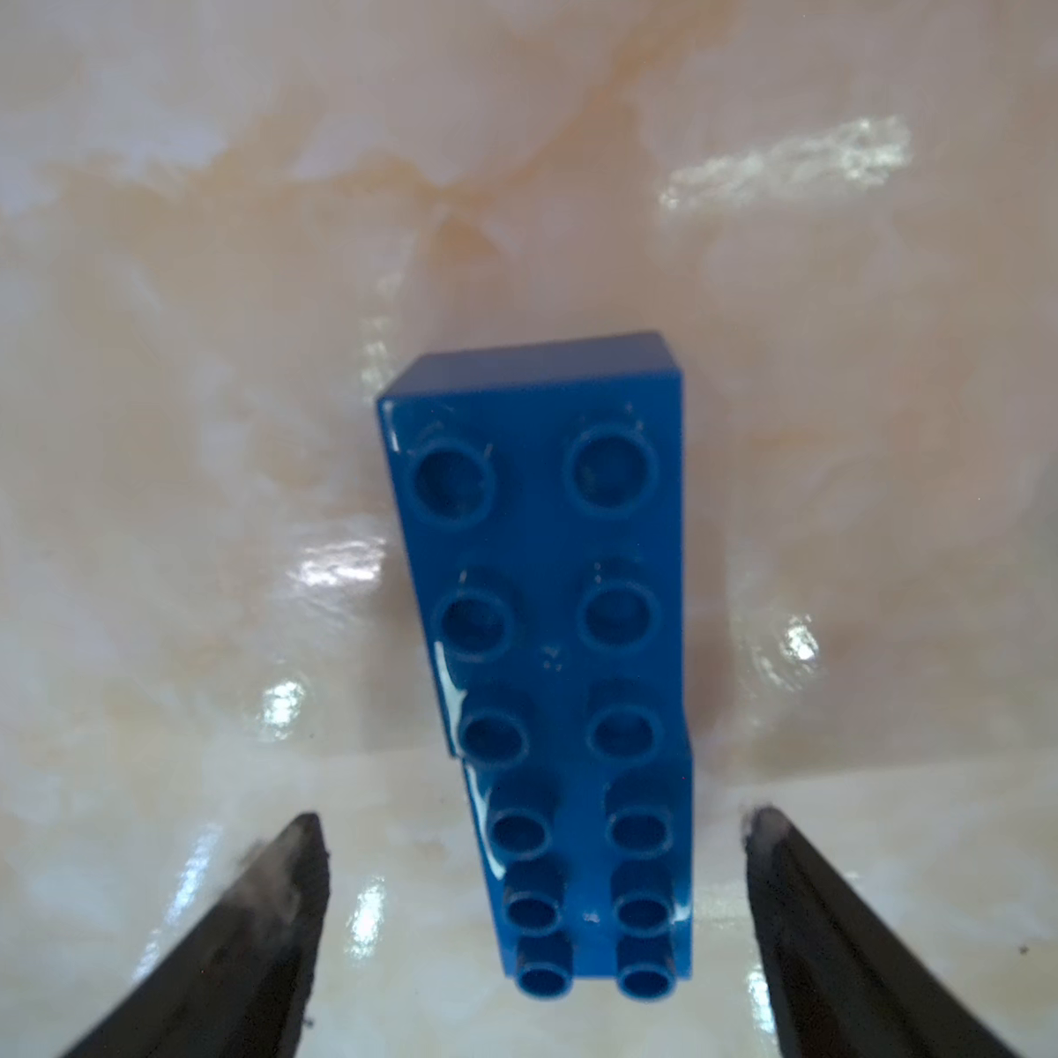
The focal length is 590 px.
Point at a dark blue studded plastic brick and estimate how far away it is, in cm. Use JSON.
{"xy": [535, 450], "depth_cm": 6.2}
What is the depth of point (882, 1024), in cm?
6.4
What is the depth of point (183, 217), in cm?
7.5
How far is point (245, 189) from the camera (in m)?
0.07
